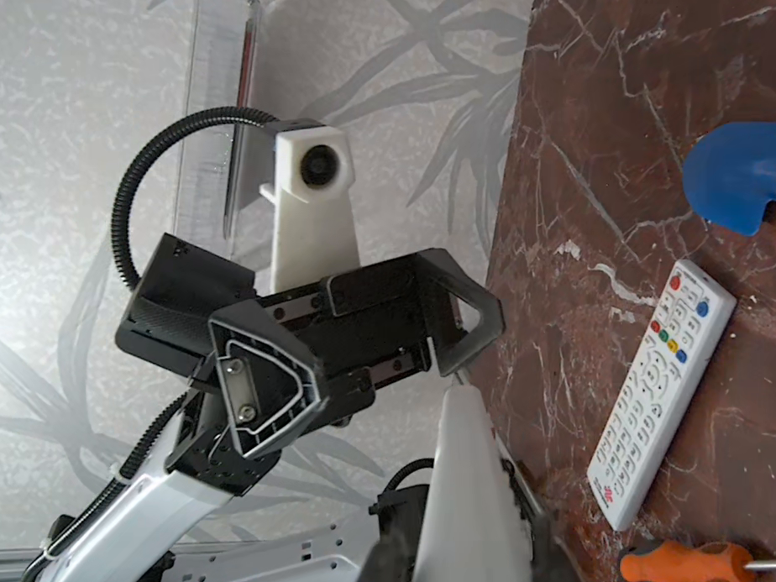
Sharing only one half of the picture, left or right, which half would mostly show the blue toy shovel?
=> right
In standard image coordinates, where y grows downward, which of the blue toy shovel or the white remote control has the larger y value?
=> the white remote control
Going from the bottom of the image toward the top, which do you get to later: the blue toy shovel or the white remote control?
=> the blue toy shovel
